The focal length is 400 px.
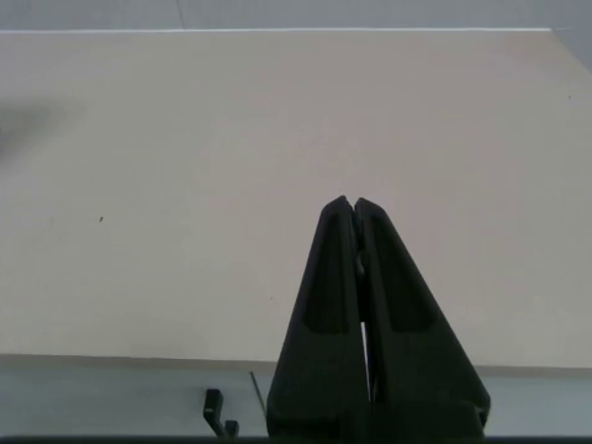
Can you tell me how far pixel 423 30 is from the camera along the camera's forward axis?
617 mm

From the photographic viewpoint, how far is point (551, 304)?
0.954 ft

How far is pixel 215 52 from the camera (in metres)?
0.591

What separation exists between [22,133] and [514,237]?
537 mm

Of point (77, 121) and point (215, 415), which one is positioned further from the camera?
point (77, 121)

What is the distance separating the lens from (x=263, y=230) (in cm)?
36.2

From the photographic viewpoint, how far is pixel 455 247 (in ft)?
1.095

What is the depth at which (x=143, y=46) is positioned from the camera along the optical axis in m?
0.615

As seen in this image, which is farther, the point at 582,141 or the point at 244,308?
the point at 582,141

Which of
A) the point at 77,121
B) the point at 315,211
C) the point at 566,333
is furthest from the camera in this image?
the point at 77,121

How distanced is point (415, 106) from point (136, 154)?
1.058ft

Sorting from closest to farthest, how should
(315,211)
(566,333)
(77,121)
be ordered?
(566,333) → (315,211) → (77,121)

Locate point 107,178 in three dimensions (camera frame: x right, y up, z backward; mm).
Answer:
(-191, 44, -423)

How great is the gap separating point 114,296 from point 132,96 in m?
0.298

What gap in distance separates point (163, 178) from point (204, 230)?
0.087 metres

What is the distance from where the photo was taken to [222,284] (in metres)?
0.328

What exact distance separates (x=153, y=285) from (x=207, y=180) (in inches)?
4.87

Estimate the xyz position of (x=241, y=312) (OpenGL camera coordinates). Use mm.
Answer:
(-41, -69, -309)

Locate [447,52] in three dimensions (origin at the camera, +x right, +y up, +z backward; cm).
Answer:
(21.7, 24.4, -56.4)

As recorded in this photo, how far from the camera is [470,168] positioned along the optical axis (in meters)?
0.399

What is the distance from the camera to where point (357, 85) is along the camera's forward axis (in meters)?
0.514

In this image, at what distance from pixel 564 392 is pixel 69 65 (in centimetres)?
69.5
